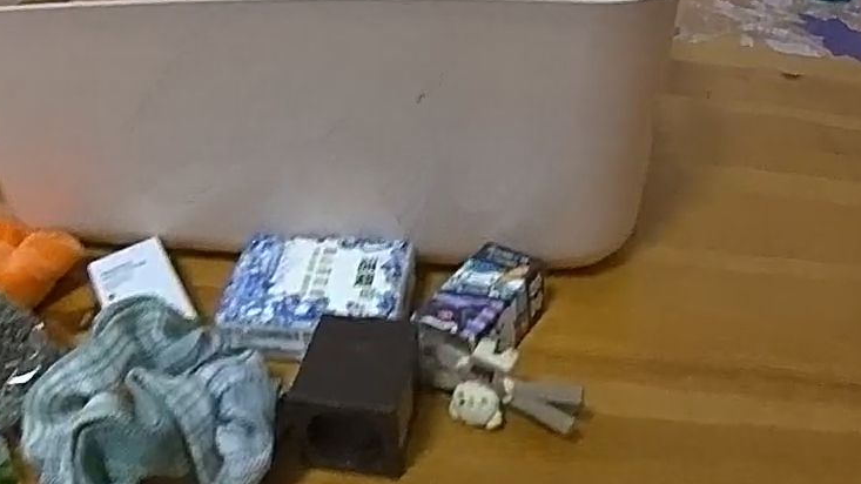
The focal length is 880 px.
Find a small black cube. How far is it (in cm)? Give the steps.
Location: (350, 401)
Edge pixels: (338, 470), (359, 319)
Size in pixels = √((359 - 338)² + (470 - 319)²) = 152 px
Actual size ≈ 4.8 cm
Distance = focal length × actual size / size in pixels = 880 × 4.8 / 152 = 27.8 cm
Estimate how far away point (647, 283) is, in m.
0.34
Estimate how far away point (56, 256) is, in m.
0.33
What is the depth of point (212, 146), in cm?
30.4
